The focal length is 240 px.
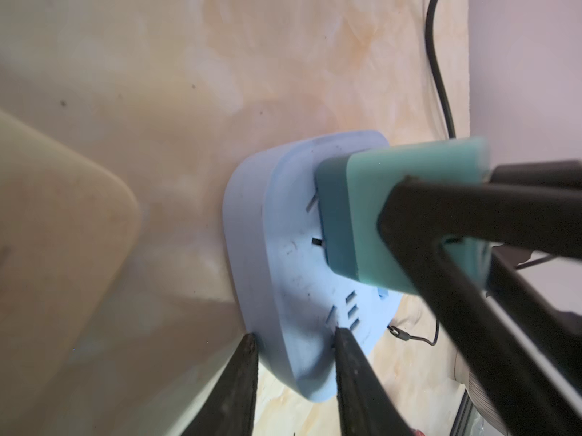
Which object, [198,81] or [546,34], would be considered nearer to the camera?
[198,81]

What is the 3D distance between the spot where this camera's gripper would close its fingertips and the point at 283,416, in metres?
0.052

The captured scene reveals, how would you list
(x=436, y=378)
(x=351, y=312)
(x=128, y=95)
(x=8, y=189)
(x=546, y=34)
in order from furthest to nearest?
1. (x=546, y=34)
2. (x=436, y=378)
3. (x=351, y=312)
4. (x=128, y=95)
5. (x=8, y=189)

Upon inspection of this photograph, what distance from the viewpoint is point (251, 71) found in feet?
0.334

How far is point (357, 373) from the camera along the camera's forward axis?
72 millimetres

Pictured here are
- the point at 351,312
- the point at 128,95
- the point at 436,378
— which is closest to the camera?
the point at 128,95

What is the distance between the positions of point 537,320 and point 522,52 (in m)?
0.498

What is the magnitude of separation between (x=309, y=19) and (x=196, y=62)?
75mm

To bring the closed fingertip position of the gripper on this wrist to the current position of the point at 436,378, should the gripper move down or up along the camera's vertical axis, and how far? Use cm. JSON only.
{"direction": "down", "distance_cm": 13.4}

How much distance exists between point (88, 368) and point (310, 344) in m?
0.066

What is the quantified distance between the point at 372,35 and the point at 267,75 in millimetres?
112

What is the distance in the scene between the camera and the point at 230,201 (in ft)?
0.290

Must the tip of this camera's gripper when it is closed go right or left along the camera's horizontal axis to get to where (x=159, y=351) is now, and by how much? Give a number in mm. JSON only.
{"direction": "left", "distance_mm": 44}

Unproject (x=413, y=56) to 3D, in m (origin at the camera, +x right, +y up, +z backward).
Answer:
(0.113, 0.140, -0.221)

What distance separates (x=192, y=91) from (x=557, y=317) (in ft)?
0.456

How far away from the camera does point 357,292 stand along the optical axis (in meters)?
0.109

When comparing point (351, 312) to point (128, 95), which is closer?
point (128, 95)

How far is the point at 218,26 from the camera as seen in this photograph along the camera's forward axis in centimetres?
9.1

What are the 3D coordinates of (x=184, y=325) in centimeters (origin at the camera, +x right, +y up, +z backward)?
(-3.8, -3.5, -8.8)

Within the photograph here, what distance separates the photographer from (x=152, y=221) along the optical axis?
0.259 ft

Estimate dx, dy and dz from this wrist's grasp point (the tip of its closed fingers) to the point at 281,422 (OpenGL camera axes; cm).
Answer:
(-0.5, -4.7, -2.6)

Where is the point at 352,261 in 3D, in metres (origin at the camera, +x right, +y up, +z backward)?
(0.020, -0.013, -0.081)

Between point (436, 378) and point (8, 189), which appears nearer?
point (8, 189)

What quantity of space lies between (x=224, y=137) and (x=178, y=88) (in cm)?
2.1

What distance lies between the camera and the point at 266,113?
0.108m

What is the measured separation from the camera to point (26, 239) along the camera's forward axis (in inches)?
1.59

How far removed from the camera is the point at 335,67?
142 mm
